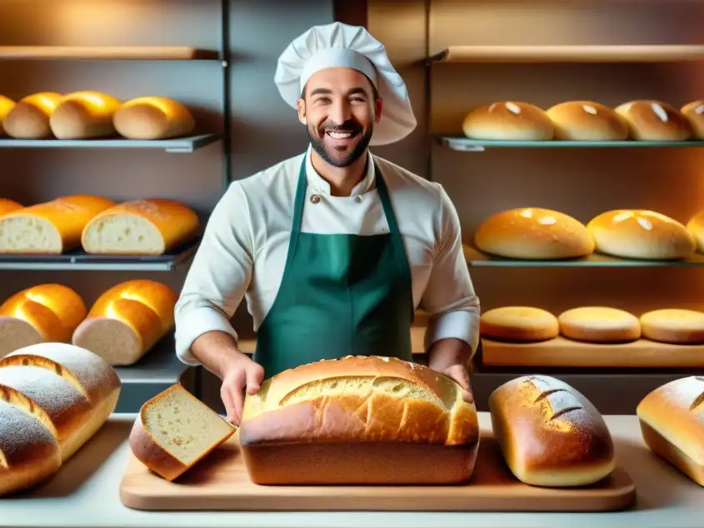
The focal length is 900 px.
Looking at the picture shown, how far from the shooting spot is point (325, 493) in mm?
1310

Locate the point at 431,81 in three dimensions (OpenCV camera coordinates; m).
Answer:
(0.29, -0.67, 3.27)

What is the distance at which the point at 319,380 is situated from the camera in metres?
1.40

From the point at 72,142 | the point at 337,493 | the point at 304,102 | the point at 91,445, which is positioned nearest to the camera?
the point at 337,493

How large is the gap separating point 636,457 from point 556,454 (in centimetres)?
29

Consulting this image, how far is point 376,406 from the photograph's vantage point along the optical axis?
136cm

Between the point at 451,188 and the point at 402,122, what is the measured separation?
46.4 inches

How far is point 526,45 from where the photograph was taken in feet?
10.7

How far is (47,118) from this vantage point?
2.99 metres

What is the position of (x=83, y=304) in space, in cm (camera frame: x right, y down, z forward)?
(-98, 15, 332)

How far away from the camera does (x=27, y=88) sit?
3.33 m

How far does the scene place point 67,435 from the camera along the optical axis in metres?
1.48

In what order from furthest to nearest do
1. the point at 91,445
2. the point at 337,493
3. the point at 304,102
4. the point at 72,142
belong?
the point at 72,142 > the point at 304,102 > the point at 91,445 > the point at 337,493

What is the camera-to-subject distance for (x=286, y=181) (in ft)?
6.92

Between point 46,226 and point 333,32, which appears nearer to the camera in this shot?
point 333,32

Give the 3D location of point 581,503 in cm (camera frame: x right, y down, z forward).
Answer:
(33, 35, 130)

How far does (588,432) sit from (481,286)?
2047 mm

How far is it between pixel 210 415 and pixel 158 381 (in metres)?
1.47

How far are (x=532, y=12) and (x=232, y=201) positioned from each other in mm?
1700

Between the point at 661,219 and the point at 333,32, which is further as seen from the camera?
the point at 661,219

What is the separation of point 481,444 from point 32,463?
0.72 meters

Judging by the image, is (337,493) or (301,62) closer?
(337,493)

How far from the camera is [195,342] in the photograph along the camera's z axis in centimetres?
181
